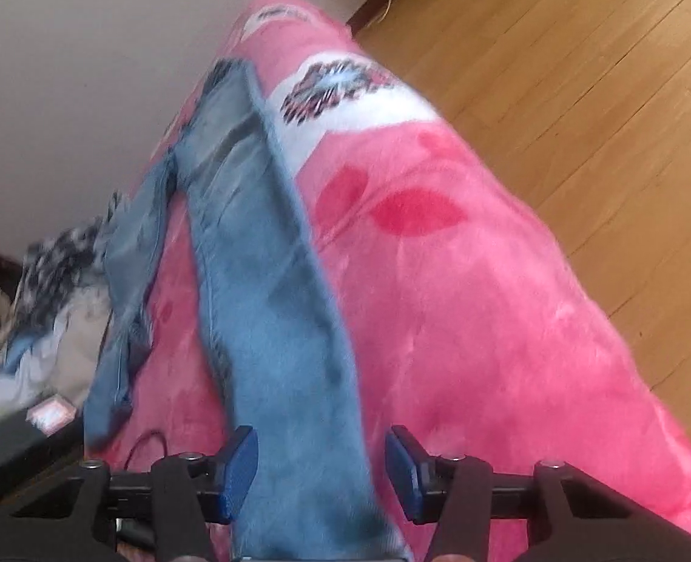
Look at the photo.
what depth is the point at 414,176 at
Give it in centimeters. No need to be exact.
I'd say 26 cm.
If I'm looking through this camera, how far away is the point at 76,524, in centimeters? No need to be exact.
I'd say 6 cm.
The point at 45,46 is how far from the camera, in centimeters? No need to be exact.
Around 143 cm.
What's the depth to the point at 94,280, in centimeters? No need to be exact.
77 cm, roughly.
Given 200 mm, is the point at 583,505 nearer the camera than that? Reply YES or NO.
YES.
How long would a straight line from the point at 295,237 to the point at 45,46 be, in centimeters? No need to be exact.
Around 196 cm, point to point.
